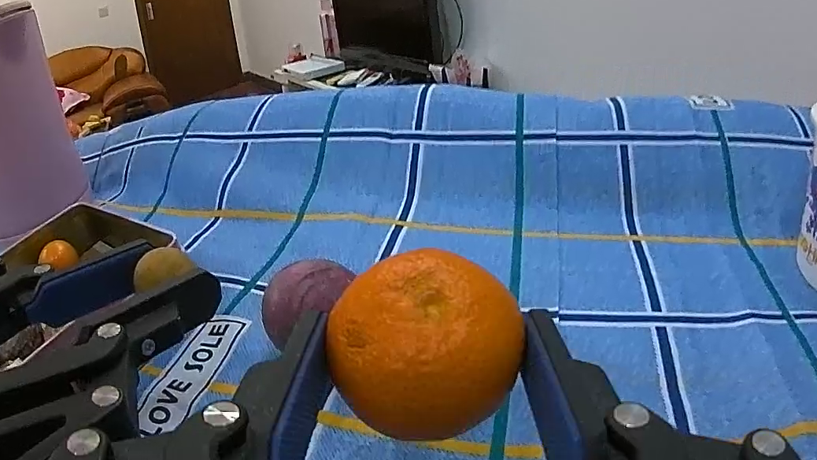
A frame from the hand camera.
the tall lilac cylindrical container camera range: 34.2 centimetres.
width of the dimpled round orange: 4.4 centimetres.
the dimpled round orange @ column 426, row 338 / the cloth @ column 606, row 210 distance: 24.9 centimetres.
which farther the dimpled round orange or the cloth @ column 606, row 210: The cloth.
